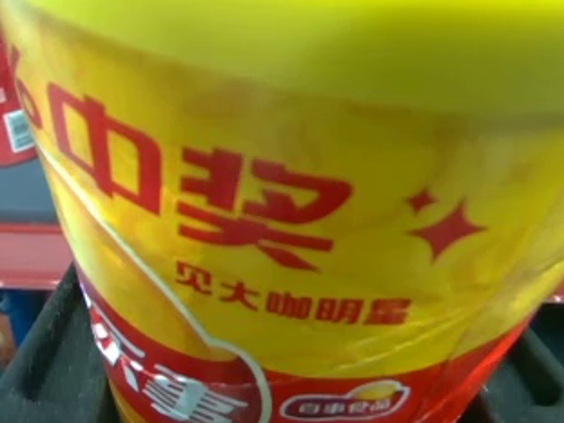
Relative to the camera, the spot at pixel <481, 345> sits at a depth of 65 millimeters.
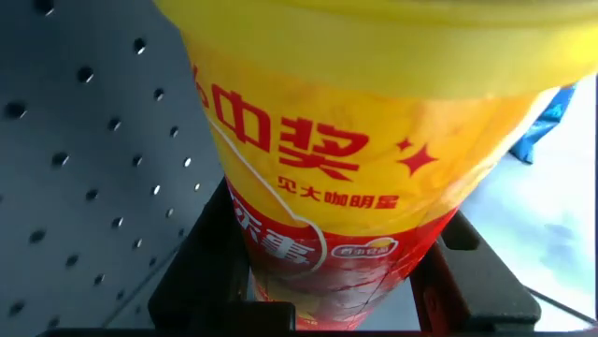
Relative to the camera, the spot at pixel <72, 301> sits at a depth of 150 millimeters.
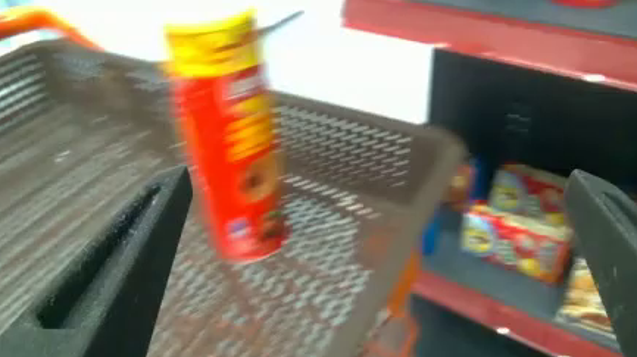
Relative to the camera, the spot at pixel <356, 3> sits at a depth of 546 millimeters.
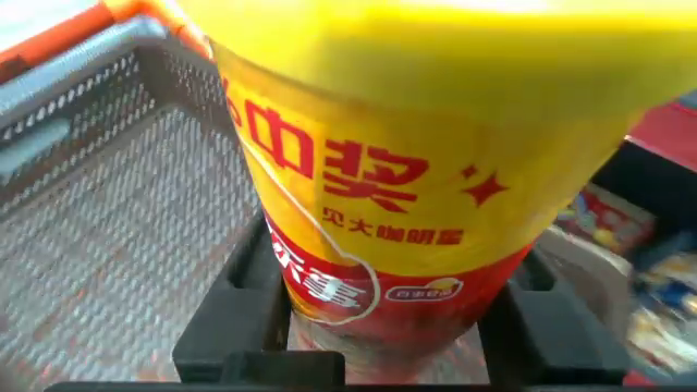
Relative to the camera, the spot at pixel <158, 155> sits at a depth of 384 millimeters.
